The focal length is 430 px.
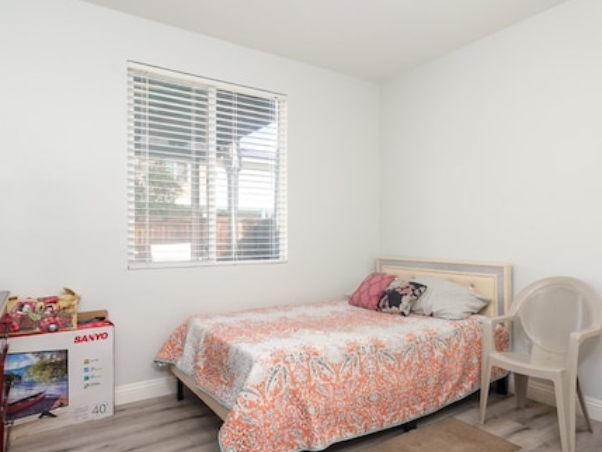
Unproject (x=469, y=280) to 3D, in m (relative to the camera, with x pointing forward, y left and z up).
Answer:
(3.27, -1.33, -0.43)

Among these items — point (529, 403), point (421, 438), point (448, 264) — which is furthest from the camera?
point (448, 264)

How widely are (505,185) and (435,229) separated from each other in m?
0.76

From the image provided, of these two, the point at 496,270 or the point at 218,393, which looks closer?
the point at 218,393

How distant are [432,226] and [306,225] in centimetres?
113

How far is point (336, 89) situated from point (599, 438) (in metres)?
3.40

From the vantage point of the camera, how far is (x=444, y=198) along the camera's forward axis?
3638 millimetres

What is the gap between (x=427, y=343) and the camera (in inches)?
101

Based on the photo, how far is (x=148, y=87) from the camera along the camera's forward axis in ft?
10.8

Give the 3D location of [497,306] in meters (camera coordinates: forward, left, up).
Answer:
(3.02, -1.45, -0.59)

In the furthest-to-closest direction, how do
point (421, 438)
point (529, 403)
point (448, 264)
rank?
point (448, 264) > point (529, 403) > point (421, 438)

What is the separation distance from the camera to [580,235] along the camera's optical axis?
265cm

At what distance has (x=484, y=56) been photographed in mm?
3298

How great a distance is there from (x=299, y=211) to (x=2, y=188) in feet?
6.82

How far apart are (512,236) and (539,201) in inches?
12.7

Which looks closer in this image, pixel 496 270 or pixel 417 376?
pixel 417 376

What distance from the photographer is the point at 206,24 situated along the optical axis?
3.28 meters

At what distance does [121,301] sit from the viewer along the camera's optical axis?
3125mm

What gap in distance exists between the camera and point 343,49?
360 cm

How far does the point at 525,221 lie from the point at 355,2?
1915 millimetres

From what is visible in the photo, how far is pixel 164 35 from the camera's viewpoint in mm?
3307

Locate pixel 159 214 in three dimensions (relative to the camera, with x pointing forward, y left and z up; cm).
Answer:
(332, 103, 8)

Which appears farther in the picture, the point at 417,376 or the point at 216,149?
the point at 216,149
